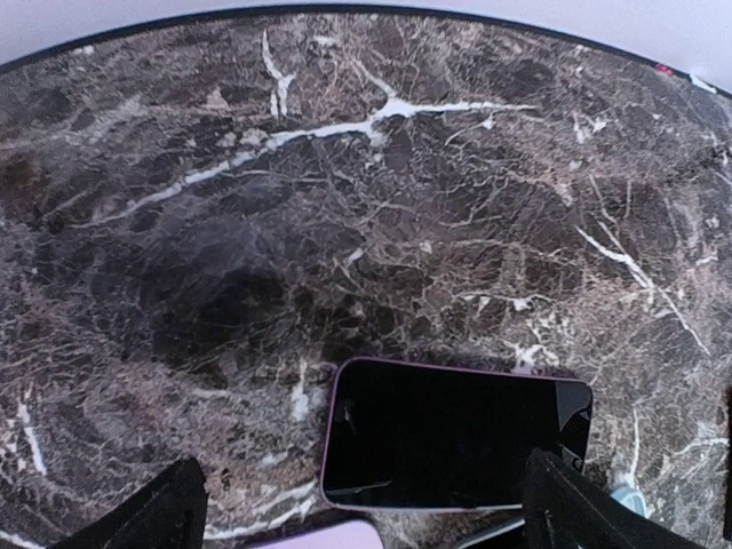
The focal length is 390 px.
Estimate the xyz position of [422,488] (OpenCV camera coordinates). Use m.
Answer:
(0.031, 0.099, 0.164)

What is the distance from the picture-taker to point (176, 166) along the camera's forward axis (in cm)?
18.5

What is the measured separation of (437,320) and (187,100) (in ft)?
0.601

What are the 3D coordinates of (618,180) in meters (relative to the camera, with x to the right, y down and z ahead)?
(0.187, -0.069, 0.233)

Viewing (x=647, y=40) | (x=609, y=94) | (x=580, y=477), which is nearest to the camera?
(x=580, y=477)

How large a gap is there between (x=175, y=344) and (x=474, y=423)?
5.73 inches

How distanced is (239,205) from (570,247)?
0.619 ft

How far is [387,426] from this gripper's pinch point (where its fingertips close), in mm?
76

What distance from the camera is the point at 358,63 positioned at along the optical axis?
0.710 feet

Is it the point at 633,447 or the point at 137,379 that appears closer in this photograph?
the point at 137,379

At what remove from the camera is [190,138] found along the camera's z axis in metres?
0.190

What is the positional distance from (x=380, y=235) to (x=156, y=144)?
0.131 metres

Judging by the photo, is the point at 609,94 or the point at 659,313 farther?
the point at 609,94

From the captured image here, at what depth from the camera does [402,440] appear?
16.6 cm

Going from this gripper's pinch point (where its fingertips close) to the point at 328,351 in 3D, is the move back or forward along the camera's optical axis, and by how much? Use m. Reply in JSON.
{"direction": "forward", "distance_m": 0.086}

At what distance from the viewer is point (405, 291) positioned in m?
0.190

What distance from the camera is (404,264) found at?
0.632 ft

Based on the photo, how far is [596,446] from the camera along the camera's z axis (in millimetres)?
188

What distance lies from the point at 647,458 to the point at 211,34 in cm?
39.8

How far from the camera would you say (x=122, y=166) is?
18.1cm

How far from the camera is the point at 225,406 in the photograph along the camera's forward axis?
6.51 inches

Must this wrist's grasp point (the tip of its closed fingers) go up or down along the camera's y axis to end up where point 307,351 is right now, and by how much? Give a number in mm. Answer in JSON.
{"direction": "up", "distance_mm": 20}

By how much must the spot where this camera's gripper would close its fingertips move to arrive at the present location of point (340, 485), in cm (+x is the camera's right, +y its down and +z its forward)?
(-1.0, 3.9, 6.6)

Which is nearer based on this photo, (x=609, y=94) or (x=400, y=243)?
(x=400, y=243)

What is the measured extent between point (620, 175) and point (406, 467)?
0.243 meters

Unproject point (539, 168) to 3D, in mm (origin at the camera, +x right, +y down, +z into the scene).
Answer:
(114, -67, 221)

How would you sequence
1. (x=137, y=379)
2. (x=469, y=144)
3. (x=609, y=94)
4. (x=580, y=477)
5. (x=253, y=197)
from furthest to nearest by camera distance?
1. (x=609, y=94)
2. (x=469, y=144)
3. (x=253, y=197)
4. (x=137, y=379)
5. (x=580, y=477)
